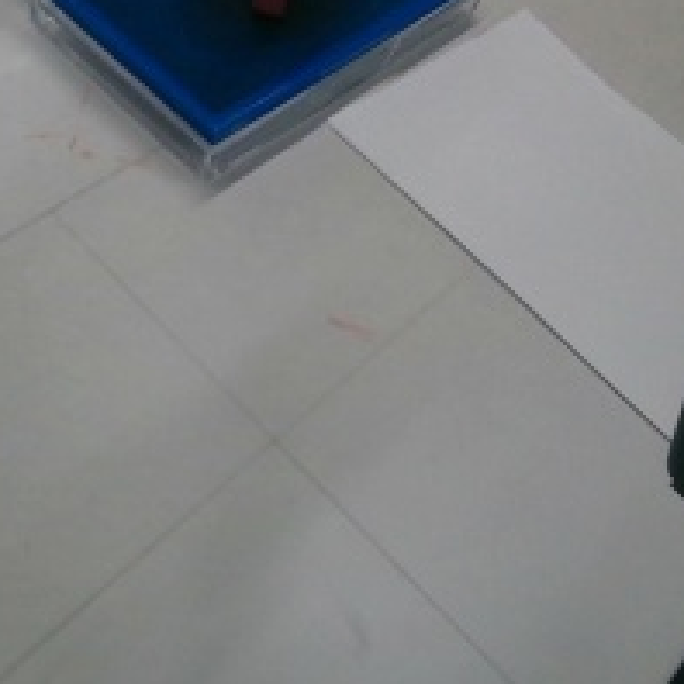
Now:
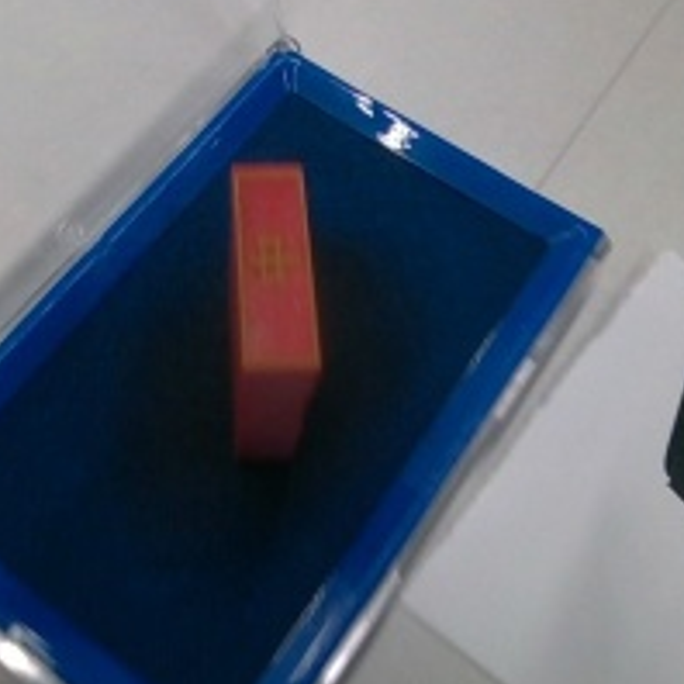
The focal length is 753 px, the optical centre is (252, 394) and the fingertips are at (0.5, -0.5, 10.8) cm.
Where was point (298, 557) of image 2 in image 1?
[277, 58]
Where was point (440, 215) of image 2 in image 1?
out of view
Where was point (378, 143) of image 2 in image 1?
out of view
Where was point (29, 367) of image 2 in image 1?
out of view
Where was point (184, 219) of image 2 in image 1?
out of view
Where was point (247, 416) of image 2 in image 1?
out of view
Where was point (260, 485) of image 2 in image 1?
[262, 27]
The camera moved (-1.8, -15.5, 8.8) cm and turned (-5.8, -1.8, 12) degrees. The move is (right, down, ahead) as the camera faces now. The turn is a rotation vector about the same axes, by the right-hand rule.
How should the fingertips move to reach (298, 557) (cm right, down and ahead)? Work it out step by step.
Same point in image 1: (277, 58)
Lens distortion: small
Without the rotation = (277, 58) rotated by (5.8, 1.8, -12) degrees = (220, -38)
Disparity in y = -38 − 557 = -595 px
Pixels from centre = -38 − 394 = -432 px
Depth = (focal length × move down − pixels from centre × move ahead) / disparity = (753 × (-15.5) − (-432) × 8.8) / (-595) = (-11671.5 − (-3801.6)) / (-595) = -7869.9 / (-595) = 13.2 cm
Right of the camera = (x − centre x) × depth / focal length = (298 − 252) × 13.2 / 753 = 0.8 cm
Down from the camera = (y − centre y) × depth / focal length = (557 − 394) × 13.2 / 753 = 2.9 cm
From the fingertips = (right, down, depth) − fingertips = (0.8, 2.9, 13.2) − (0.5, -0.5, 10.8) = (0.3, 3.4, 2.4) cm
Is that point where the fingertips would close? no
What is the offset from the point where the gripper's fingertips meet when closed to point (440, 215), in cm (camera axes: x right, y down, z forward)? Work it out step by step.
Same point in image 1: out of view, so can't triangulate
Estimated depth ≈ 15.8 cm
Right of the camera = (x − centre x) × depth / focal length = (440 − 252) × 15.8 / 753 = 3.9 cm
Down from the camera = (y − centre y) × depth / focal length = (215 − 394) × 15.8 / 753 = -3.8 cm
From the fingertips = (right, down, depth) − fingertips = (3.9, -3.8, 15.8) − (0.5, -0.5, 10.8) = (3.4, -3.3, 5.0) cm
Is that point where the fingertips would close? no
